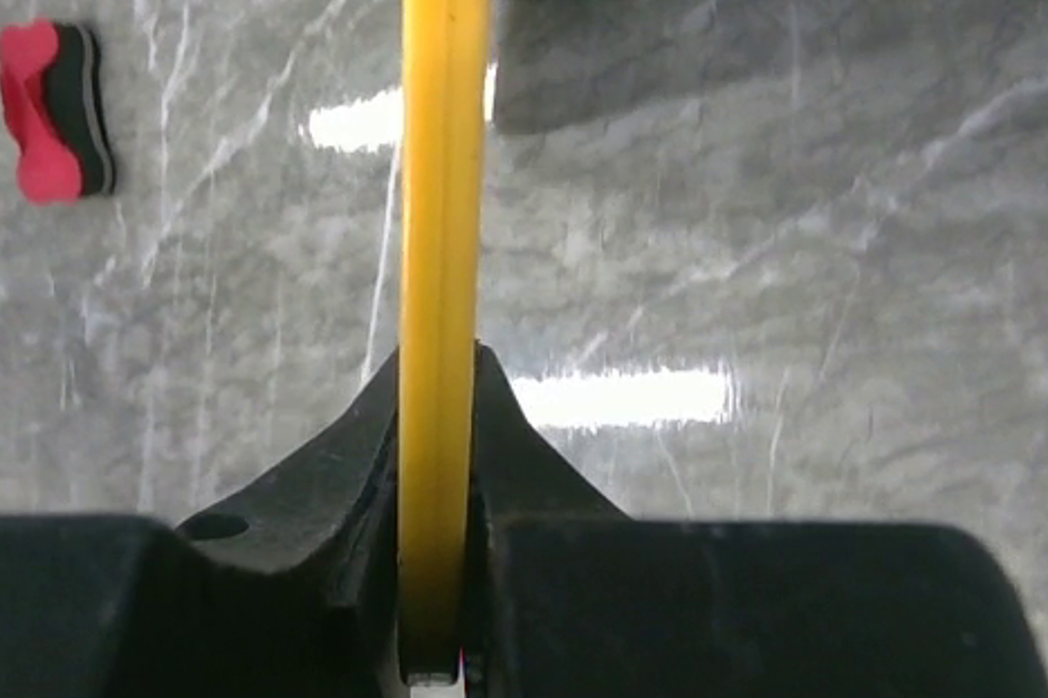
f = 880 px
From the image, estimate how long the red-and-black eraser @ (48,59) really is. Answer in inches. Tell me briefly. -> It comes to about 2.8 in.
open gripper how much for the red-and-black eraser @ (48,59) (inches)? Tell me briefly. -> Roughly 1.4 in.
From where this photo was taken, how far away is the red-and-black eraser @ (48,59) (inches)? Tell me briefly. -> Around 13.3 in.
